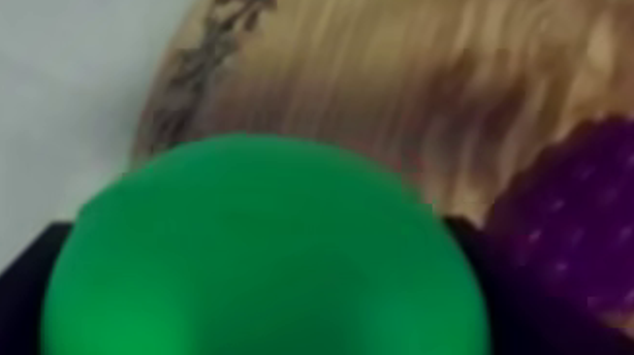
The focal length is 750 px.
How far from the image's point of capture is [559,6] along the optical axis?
1.034 ft

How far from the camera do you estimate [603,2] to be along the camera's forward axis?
0.311 metres

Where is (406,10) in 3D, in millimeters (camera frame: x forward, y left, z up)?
(325, -40, 73)

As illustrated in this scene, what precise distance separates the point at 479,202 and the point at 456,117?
40 millimetres

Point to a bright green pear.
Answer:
(264,321)

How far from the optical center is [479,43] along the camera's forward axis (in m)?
0.324

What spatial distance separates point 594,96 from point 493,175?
0.191ft

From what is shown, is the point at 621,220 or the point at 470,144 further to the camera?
the point at 470,144

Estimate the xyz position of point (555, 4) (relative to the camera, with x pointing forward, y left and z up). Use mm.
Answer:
(315, -107, 74)

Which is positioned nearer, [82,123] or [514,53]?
[514,53]

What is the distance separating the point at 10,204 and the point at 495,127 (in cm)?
24.5

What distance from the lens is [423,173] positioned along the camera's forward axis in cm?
33.6

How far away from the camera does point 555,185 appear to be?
291 millimetres

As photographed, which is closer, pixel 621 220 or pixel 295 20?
pixel 621 220

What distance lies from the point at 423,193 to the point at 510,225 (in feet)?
0.164

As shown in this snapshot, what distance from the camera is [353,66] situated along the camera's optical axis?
33.1cm

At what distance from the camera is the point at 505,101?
326 millimetres

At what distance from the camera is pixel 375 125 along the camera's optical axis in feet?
1.099
